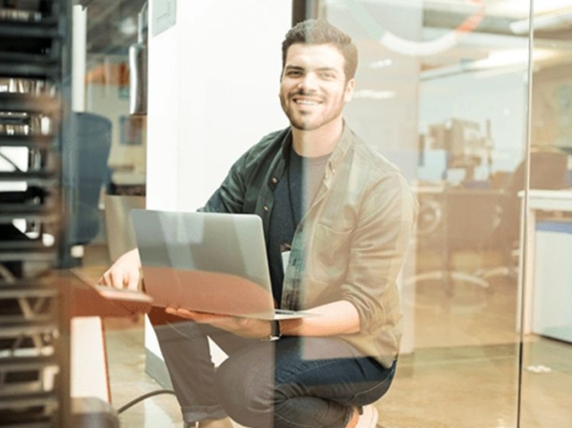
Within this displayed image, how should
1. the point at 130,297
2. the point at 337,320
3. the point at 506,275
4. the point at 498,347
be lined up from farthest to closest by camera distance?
1. the point at 506,275
2. the point at 498,347
3. the point at 337,320
4. the point at 130,297

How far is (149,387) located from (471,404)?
60.7 inches

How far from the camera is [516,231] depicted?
449cm

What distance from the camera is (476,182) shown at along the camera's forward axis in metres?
4.91

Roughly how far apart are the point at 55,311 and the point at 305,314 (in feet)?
3.27

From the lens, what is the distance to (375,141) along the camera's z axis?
235 cm

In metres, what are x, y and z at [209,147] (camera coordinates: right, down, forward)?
(-0.11, -0.09, 1.03)

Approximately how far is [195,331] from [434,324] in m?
2.58

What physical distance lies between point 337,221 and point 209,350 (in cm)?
39

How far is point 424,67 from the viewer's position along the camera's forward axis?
15.4 feet

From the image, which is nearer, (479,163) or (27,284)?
(27,284)

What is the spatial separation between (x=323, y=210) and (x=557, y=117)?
5454 mm

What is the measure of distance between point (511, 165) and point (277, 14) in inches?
166

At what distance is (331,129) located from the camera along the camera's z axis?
138cm

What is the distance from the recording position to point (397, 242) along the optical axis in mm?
1490

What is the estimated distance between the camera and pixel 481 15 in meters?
5.55

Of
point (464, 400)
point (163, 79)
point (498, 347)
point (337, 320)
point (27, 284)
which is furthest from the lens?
point (498, 347)

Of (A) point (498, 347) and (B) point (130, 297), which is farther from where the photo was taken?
(A) point (498, 347)

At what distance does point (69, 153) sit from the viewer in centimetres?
27

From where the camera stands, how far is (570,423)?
6.86 feet

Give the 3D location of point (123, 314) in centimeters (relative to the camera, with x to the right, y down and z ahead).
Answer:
(-15, 9, 66)

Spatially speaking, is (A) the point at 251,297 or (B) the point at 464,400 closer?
(A) the point at 251,297

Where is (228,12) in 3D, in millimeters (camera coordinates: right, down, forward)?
(-79, -280, 1025)
